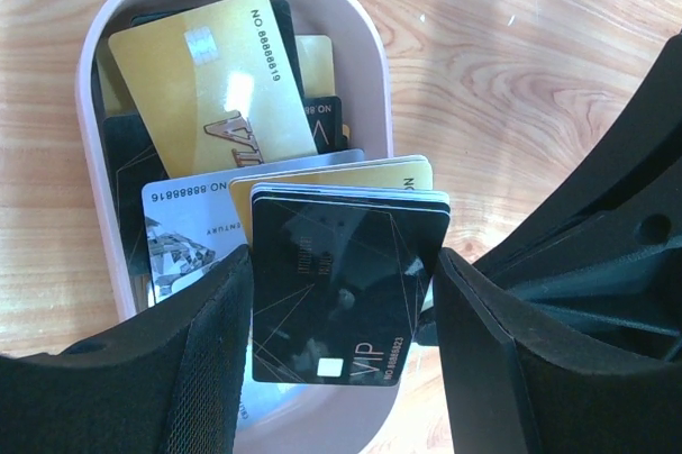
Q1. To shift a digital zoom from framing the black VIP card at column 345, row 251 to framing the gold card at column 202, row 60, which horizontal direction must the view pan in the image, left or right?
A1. left

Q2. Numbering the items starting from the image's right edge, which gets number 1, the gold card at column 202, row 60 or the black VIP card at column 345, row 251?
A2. the black VIP card

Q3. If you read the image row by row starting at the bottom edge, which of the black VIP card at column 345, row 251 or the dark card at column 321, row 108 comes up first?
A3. the black VIP card

